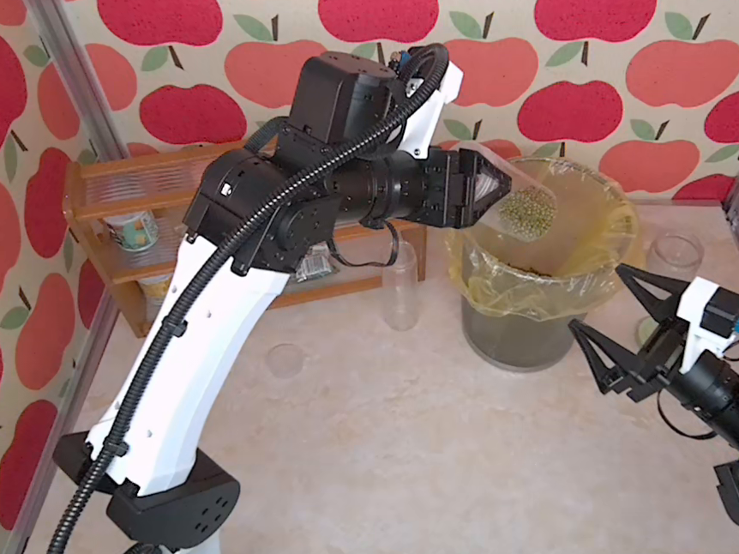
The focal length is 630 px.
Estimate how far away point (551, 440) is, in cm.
92.7
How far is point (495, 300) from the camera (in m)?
0.827
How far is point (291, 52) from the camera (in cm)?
102.0
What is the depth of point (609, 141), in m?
1.167
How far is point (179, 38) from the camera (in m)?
1.011
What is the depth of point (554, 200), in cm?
65.5
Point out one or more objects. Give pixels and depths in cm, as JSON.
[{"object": "green white cup", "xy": [136, 231], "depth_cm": 92.8}]
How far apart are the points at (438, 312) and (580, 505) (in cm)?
37.3
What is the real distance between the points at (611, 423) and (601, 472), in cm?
8.3
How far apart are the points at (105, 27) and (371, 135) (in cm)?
79.2
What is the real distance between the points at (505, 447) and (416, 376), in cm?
17.5
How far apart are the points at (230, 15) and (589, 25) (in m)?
0.569
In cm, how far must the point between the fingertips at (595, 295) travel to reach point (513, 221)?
11.4
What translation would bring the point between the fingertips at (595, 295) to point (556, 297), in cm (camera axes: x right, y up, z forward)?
-0.5, -0.9, 14.0
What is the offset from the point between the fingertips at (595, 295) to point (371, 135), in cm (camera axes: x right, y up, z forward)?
-21.7, 11.5, -24.5
